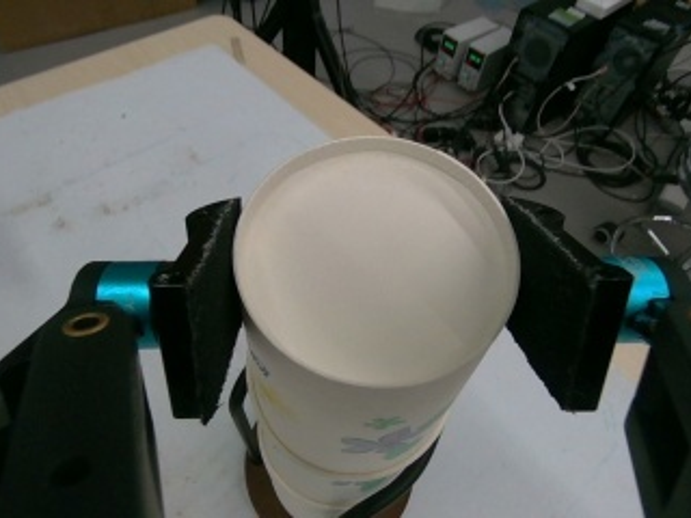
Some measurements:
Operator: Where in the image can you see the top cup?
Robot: 372,292
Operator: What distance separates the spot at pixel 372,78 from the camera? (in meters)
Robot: 1.75
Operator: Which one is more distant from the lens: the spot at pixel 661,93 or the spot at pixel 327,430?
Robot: spot at pixel 661,93
